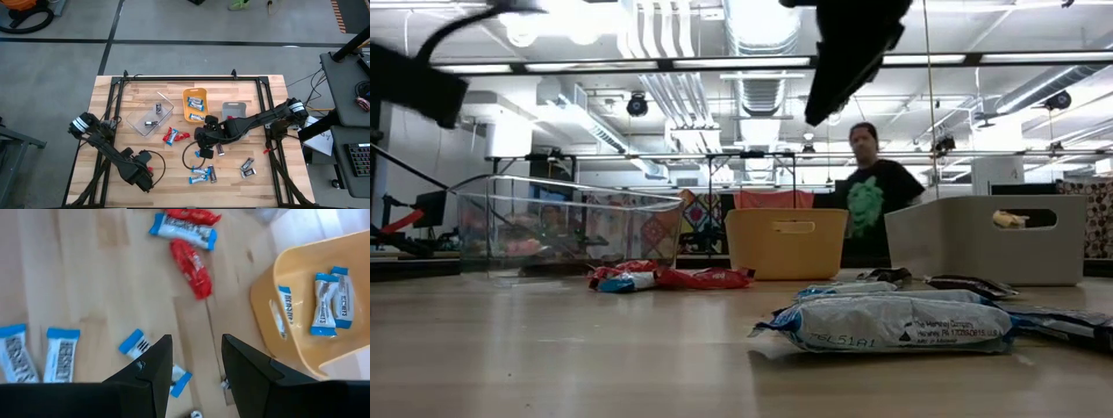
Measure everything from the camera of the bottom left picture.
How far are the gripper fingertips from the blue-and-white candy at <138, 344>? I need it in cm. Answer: 14.3 centimetres.
